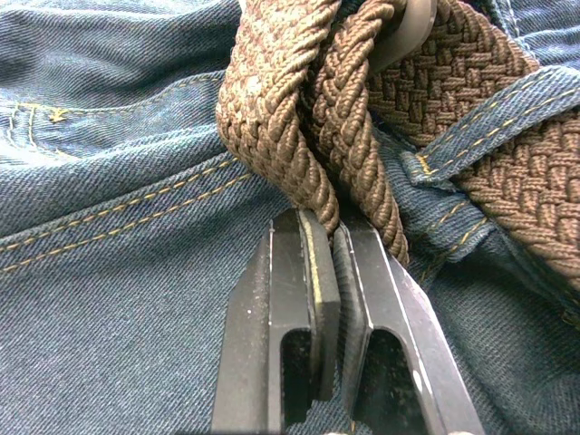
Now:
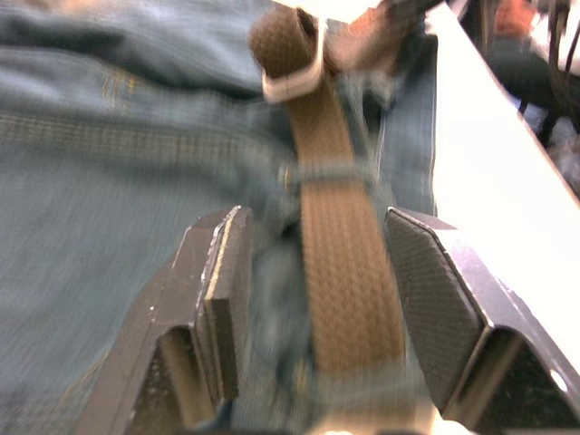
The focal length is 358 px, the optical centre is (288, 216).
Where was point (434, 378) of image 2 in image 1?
on the gripper
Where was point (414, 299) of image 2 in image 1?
on the gripper
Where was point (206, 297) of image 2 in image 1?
on the gripper
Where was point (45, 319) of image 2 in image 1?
out of view
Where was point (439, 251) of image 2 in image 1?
on the gripper
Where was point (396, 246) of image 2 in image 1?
on the gripper
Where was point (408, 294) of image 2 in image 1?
on the gripper
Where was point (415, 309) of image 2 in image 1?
on the gripper
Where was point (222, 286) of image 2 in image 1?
on the gripper
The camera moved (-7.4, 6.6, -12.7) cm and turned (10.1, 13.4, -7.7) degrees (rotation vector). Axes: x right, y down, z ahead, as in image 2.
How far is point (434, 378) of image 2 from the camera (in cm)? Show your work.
In image 1: it moves with the camera, so can't triangulate
Depth by eye ≈ 7.3 cm
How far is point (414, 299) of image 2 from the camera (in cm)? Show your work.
In image 1: it moves with the camera, so can't triangulate
Depth by eye ≈ 8.2 cm
